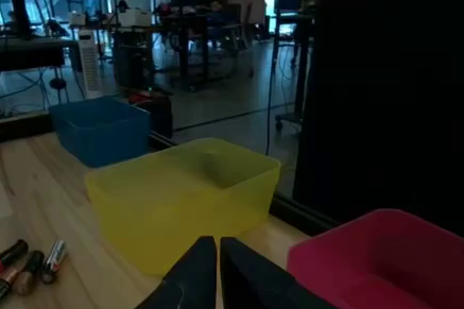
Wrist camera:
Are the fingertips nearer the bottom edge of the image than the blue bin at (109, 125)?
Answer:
yes
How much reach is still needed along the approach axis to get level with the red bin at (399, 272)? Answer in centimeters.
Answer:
14.0 centimeters
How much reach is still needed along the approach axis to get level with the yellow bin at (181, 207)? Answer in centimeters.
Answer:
18.4 centimeters
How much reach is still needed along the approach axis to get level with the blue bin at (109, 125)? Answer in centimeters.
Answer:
43.1 centimeters
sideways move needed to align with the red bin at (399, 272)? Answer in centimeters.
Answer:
16.5 centimeters right
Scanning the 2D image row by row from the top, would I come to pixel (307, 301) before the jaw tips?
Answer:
no
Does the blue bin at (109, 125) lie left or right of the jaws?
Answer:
left
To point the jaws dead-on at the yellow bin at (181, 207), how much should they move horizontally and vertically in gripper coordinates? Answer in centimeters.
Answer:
1.2 centimeters left; 6.3 centimeters down
